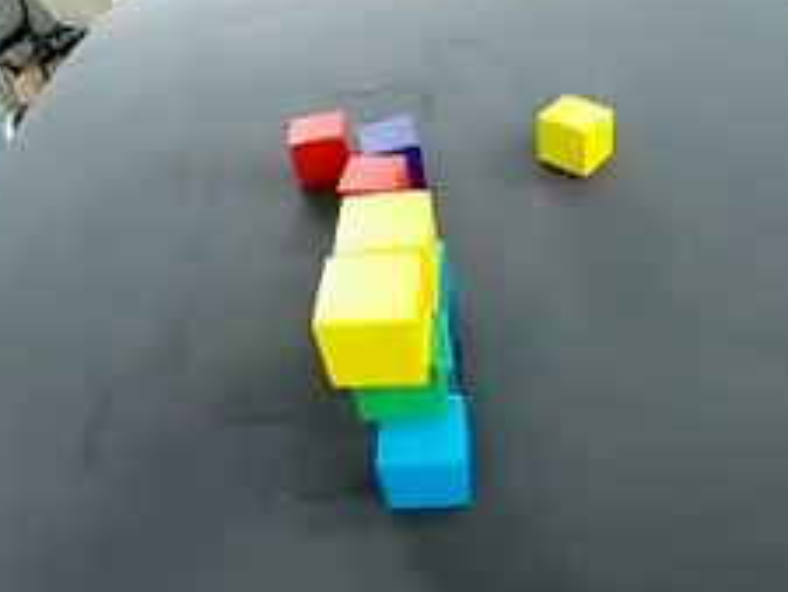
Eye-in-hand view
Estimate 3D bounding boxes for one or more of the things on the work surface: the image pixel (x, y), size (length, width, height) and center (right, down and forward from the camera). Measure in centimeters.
1. blue cube: [418, 464]; [3.2, 2.4, 3.1]; [1.1, 6.0, 25.7] cm

